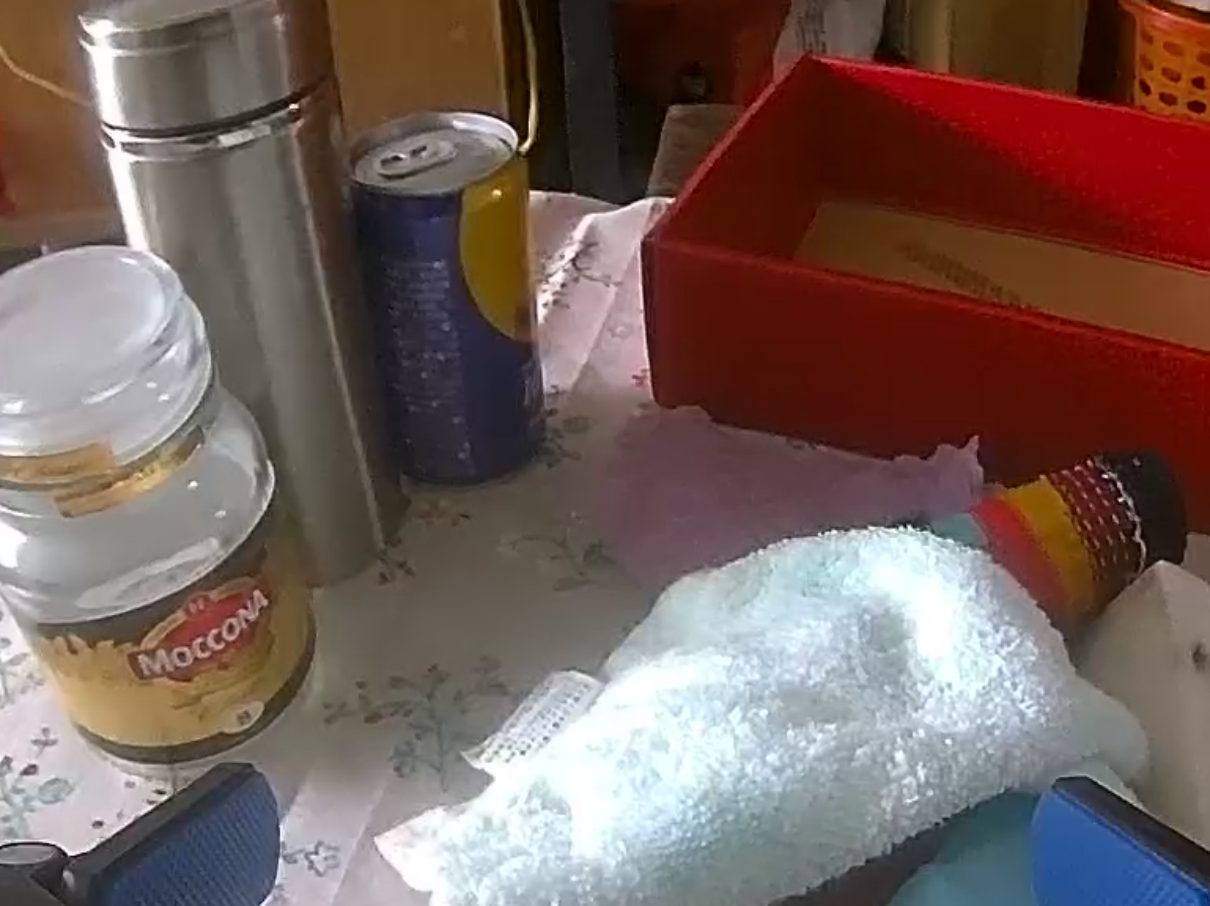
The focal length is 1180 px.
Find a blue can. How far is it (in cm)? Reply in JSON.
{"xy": [444, 291], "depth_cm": 32.7}
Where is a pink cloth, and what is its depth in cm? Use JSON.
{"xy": [759, 478], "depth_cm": 36.8}
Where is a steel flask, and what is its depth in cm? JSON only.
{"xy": [241, 241], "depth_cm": 27.1}
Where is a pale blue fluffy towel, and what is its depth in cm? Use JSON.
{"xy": [792, 730], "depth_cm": 19.6}
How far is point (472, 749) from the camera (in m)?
0.307
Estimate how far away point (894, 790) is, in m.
0.185
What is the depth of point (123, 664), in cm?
25.8
